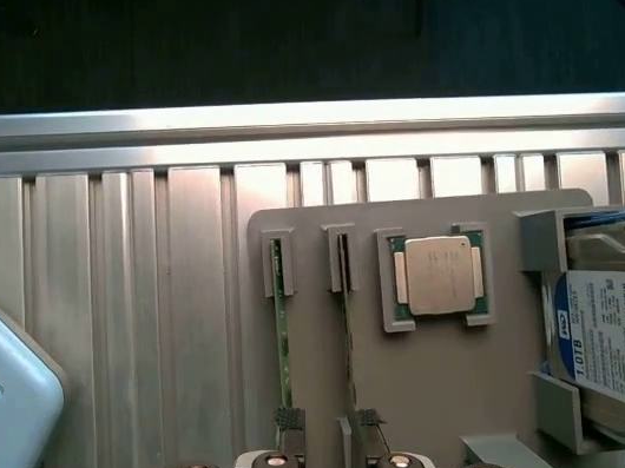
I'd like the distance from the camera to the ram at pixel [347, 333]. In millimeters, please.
246 mm
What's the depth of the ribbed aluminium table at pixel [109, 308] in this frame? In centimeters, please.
27.5 cm
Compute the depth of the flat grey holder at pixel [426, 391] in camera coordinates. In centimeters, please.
27.0 cm
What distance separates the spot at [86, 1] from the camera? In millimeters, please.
1143 mm
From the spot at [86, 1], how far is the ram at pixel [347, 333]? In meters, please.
1.238 m
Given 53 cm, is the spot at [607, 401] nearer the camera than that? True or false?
true
